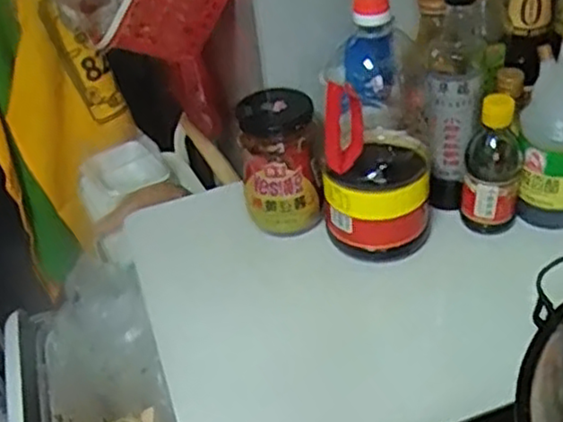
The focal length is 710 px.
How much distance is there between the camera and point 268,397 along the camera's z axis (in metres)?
1.033

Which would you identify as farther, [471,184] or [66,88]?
[66,88]

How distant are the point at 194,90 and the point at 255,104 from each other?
325mm

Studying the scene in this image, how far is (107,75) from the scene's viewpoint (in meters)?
1.163

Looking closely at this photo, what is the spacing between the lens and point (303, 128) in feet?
2.429

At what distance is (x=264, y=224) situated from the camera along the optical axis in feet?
2.660

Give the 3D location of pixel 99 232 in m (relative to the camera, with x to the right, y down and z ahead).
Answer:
(-0.263, 0.031, 1.031)

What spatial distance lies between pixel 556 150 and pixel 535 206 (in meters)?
0.074

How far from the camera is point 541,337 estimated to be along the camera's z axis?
49.9 cm

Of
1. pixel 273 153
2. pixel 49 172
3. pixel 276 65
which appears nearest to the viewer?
pixel 273 153

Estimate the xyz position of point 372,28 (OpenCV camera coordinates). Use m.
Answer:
(0.083, -0.167, 0.653)

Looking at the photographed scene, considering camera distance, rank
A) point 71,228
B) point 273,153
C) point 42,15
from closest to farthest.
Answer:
point 273,153
point 42,15
point 71,228

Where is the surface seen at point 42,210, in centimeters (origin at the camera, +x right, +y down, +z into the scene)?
(-44.5, -0.1, 133.7)

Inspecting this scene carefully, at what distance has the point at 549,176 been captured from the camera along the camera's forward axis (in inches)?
29.02

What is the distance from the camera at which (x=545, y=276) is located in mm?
533

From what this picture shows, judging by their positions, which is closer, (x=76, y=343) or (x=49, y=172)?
(x=76, y=343)

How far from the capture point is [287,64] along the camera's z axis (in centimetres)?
89.2

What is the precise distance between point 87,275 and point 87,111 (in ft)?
1.231

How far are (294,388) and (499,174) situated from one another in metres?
0.413

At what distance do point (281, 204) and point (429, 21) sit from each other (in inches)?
10.00

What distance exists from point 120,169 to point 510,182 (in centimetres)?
58.4

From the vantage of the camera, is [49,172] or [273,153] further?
[49,172]

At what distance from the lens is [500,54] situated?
0.784m
